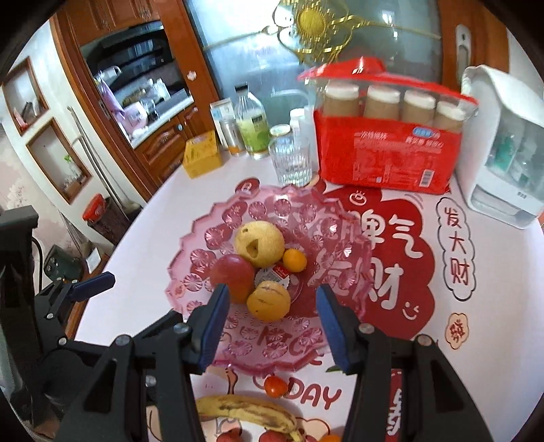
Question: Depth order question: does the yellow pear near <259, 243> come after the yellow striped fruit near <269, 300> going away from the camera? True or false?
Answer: true

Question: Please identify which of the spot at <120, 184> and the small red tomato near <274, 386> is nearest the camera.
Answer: the small red tomato near <274, 386>

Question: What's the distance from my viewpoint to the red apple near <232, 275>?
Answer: about 254 mm

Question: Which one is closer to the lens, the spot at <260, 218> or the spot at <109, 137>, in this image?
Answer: the spot at <260, 218>

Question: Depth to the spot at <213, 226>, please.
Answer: about 334 mm

